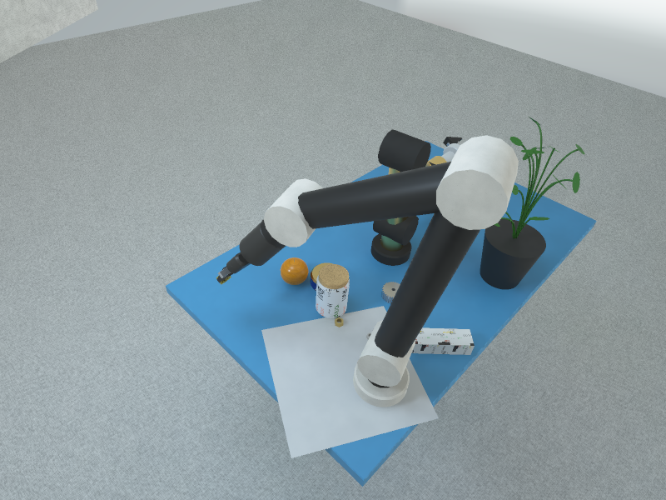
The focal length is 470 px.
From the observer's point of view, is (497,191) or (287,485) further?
(287,485)

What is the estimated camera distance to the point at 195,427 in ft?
5.458

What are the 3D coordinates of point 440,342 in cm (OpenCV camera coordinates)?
(23.7, 20.4, 102.4)

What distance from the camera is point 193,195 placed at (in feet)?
8.798

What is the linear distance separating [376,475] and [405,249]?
83.3 cm

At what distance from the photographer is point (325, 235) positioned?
1.327 metres

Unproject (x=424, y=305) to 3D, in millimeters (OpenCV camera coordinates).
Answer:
(147, 89, 745)

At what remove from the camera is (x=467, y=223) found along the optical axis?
1.962 ft

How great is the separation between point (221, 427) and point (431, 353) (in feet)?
3.189

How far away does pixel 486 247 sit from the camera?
1161 mm

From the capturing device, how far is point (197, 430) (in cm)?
165.7

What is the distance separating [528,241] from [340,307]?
1.620 ft

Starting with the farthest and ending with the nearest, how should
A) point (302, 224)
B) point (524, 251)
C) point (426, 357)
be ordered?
1. point (524, 251)
2. point (426, 357)
3. point (302, 224)

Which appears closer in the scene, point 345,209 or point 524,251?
point 345,209

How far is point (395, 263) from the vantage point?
124.1cm

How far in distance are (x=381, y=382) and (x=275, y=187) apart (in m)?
2.044

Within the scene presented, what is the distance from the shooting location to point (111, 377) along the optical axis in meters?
1.794
